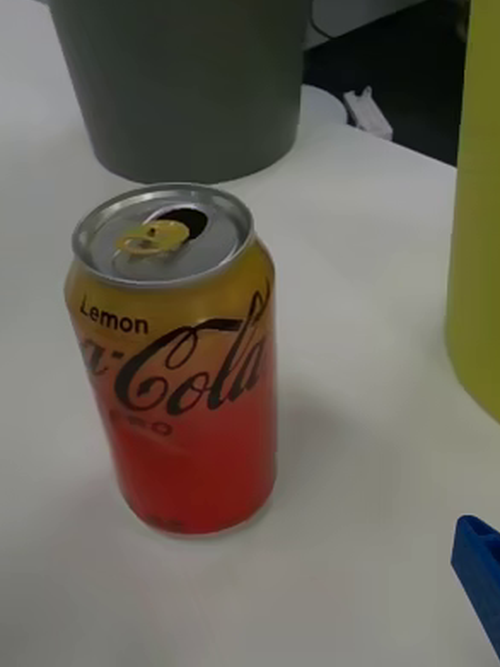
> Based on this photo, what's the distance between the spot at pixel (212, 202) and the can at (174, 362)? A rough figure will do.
5 centimeters
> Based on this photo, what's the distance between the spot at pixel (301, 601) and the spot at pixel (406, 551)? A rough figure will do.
5 centimeters
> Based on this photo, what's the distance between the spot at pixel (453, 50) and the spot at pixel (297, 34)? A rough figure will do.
245 centimeters
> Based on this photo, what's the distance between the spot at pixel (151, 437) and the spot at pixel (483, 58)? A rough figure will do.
17 centimeters
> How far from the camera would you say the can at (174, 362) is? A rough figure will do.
19 centimeters
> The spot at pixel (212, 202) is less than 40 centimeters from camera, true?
yes
